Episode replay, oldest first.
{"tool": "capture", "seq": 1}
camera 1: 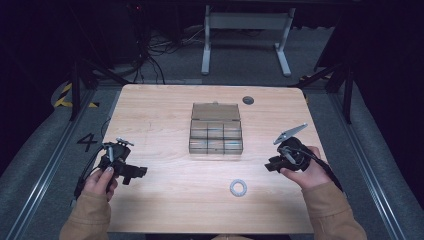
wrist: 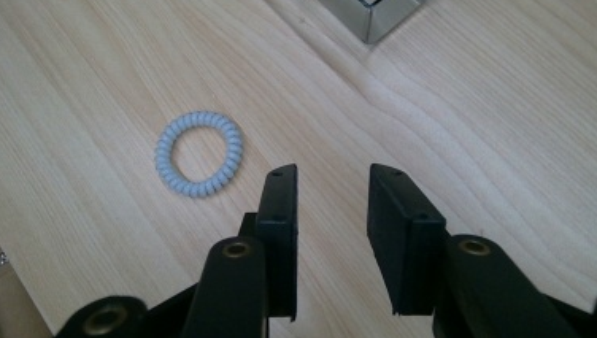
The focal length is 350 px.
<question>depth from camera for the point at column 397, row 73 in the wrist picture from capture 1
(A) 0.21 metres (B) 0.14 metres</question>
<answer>(A) 0.21 metres</answer>
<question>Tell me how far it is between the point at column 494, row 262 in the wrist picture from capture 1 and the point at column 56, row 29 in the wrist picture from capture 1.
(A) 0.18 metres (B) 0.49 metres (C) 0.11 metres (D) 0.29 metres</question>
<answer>(D) 0.29 metres</answer>
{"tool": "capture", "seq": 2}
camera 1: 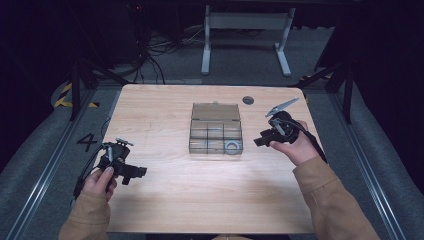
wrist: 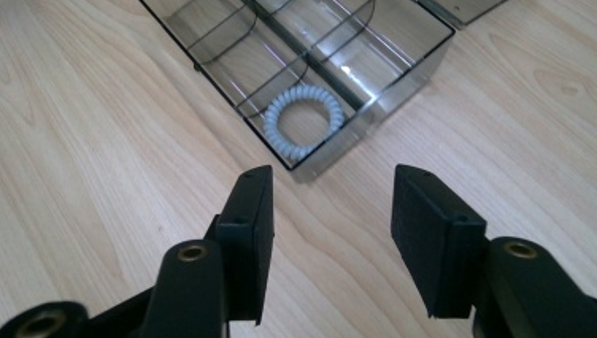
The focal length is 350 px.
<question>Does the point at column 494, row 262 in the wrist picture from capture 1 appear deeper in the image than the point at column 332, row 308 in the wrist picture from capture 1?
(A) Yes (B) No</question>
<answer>(B) No</answer>
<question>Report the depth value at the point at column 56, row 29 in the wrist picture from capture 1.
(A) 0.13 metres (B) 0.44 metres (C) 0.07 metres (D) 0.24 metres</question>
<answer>(D) 0.24 metres</answer>
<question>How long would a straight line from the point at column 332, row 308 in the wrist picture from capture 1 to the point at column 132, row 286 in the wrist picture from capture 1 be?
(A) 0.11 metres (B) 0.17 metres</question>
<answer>(A) 0.11 metres</answer>
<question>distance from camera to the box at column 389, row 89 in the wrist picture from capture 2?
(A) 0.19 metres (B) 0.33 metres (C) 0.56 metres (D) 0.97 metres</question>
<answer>(A) 0.19 metres</answer>
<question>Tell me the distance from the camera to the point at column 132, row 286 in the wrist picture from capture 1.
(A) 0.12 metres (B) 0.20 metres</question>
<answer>(B) 0.20 metres</answer>
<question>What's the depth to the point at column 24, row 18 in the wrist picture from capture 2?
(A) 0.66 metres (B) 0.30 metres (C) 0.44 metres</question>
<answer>(B) 0.30 metres</answer>
